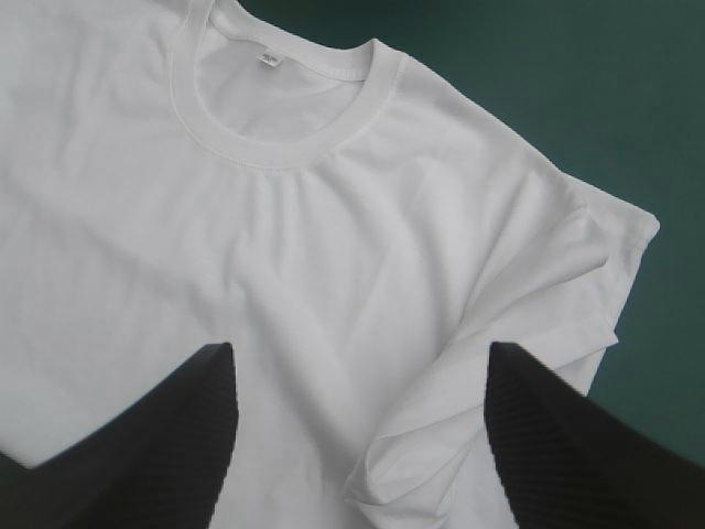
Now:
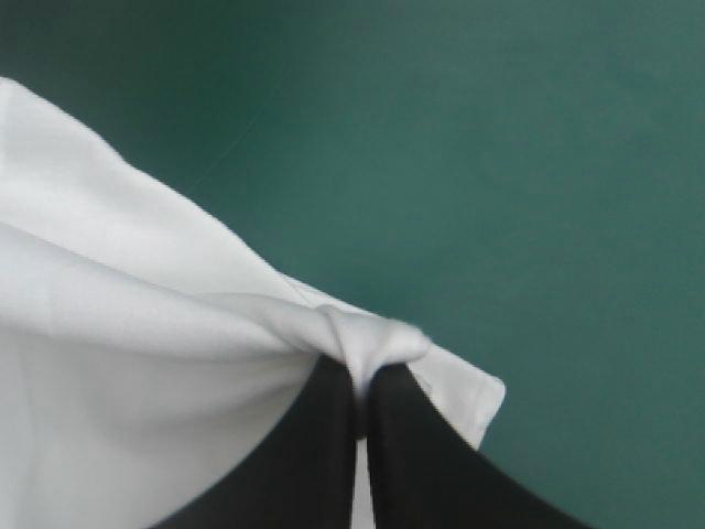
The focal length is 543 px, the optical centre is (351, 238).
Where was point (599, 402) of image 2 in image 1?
[670, 335]
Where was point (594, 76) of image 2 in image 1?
[671, 160]
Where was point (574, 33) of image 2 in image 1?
[660, 136]
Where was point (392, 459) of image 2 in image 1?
on the gripper
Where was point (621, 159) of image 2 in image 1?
[686, 205]
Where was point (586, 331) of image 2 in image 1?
[663, 295]
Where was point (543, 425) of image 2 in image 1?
[636, 343]
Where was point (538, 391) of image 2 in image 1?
[633, 324]
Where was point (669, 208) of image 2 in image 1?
out of view
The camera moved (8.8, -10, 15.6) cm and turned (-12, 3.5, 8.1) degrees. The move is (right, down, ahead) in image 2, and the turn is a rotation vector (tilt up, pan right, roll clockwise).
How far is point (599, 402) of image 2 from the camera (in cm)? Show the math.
In image 1: (670, 335)
Lens distortion: small
Without the rotation = (670, 335) rotated by (12, -3.5, -8.1) degrees = (627, 178)
Parallax in y = 178 - 402 = -224 px
Pixels from centre = 178 - 238 = -60 px
Depth = (focal length * move down - pixels from centre * move ahead) / parallax = (543 * (-10) - (-60) * 15.6) / (-224) = (-5430 - (-936)) / (-224) = -4494 / (-224) = 20.1 cm
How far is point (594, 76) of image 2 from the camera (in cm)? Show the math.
In image 1: (671, 160)
Lens distortion: small
Without the rotation = (671, 160) rotated by (12, -3.5, -8.1) degrees = (623, -1)
Parallax in y = -1 - 76 = -77 px
Pixels from centre = -1 - 238 = -239 px
Depth = (focal length * move down - pixels from centre * move ahead) / parallax = (543 * (-10) - (-239) * 15.6) / (-77) = (-5430 - (-3728.4)) / (-77) = -1701.6 / (-77) = 22.1 cm
